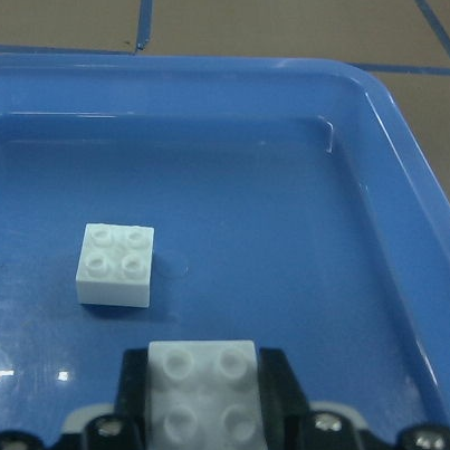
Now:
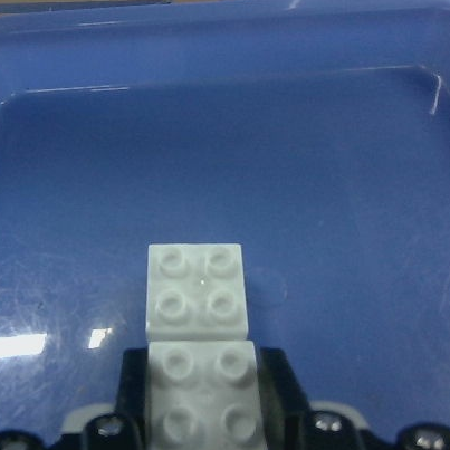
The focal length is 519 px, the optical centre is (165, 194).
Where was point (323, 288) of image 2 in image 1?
[215, 268]
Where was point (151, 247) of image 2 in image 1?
[88, 225]
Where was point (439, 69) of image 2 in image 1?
[331, 120]
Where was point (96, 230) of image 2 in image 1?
[52, 217]
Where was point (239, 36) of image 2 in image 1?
[179, 83]
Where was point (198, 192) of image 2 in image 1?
[133, 195]
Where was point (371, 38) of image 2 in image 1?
[281, 92]
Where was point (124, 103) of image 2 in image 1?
[86, 127]
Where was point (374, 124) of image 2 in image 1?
[276, 156]
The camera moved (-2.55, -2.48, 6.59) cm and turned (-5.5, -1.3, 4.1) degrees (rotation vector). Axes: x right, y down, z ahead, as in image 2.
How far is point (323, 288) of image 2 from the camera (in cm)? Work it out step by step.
Same point in image 1: (215, 268)
Lens distortion: small
Corrected for the turn = (215, 268) rotated by (5.5, 1.3, -4.1) degrees = (230, 214)
Parallax in x = 230 - 323 = -93 px
Pixels from centre = 230 - 165 = 65 px
Depth = (focal length * move right - pixels from centre * move ahead) / parallax = (519 * (-2.55) - 65 * 6.59) / (-93) = (-1323.45 - 428.35) / (-93) = -1751.8 / (-93) = 18.8 cm
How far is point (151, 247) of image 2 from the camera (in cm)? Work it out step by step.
Same point in image 1: (88, 225)
Lens distortion: small
Corrected for the turn = (88, 225) rotated by (5.5, 1.3, -4.1) degrees = (101, 180)
Parallax in y = 180 - 247 = -67 px
Pixels from centre = 180 - 194 = -14 px
Depth = (focal length * move down - pixels from centre * move ahead) / parallax = (519 * (-2.48) - (-14) * 6.59) / (-67) = (-1287.12 - (-92.26)) / (-67) = -1194.86 / (-67) = 17.8 cm
